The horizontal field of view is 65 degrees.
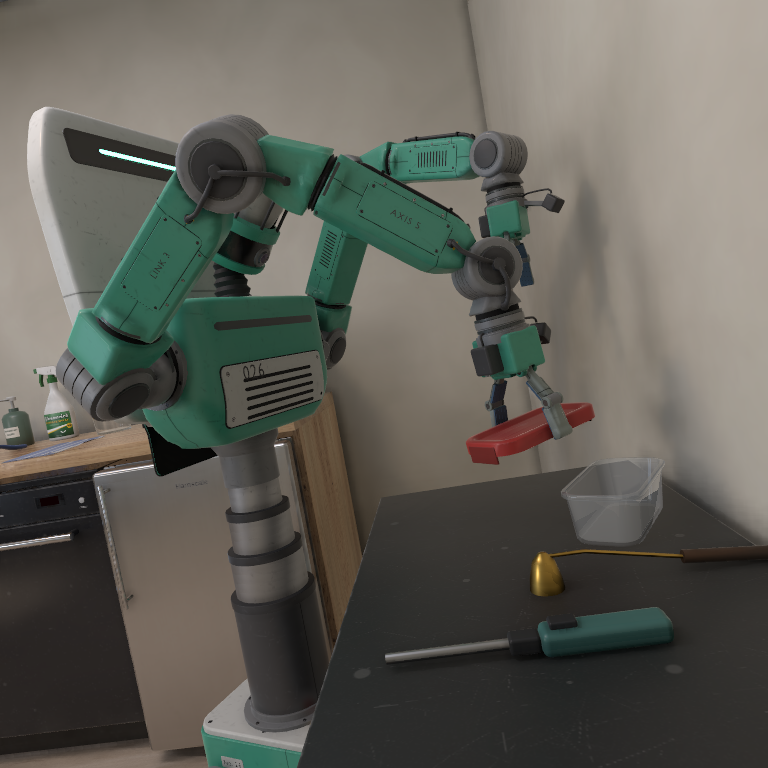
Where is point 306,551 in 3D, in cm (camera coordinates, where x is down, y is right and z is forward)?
(44.4, -20.6, 158.7)

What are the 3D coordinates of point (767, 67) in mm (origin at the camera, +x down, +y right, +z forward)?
(-254, 308, 481)

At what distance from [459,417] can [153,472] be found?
105.7 cm

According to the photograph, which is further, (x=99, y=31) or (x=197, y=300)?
(x=99, y=31)

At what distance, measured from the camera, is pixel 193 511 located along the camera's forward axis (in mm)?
1599

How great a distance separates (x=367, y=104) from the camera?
6.848 feet

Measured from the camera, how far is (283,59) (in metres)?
2.097

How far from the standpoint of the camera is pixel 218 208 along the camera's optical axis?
0.691m

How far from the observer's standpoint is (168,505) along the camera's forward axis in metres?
1.604

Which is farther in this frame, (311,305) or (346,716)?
(311,305)

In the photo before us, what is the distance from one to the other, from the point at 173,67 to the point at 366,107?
708 millimetres

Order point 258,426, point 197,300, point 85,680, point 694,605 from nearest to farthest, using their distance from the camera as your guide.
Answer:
1. point 694,605
2. point 197,300
3. point 258,426
4. point 85,680

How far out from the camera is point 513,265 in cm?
72.5

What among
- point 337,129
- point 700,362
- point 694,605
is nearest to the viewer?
point 694,605

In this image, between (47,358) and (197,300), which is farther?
(47,358)

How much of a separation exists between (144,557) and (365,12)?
1896 millimetres

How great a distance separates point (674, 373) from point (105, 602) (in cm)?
161.4

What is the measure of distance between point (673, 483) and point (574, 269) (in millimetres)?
512

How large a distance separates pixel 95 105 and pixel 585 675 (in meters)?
2.428

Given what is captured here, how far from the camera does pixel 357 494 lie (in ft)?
7.273

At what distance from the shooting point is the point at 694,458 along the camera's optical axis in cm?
76.0

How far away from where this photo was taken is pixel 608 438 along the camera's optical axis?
1.161 m

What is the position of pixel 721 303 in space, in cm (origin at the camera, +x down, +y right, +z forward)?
(-8.4, 35.1, 62.2)
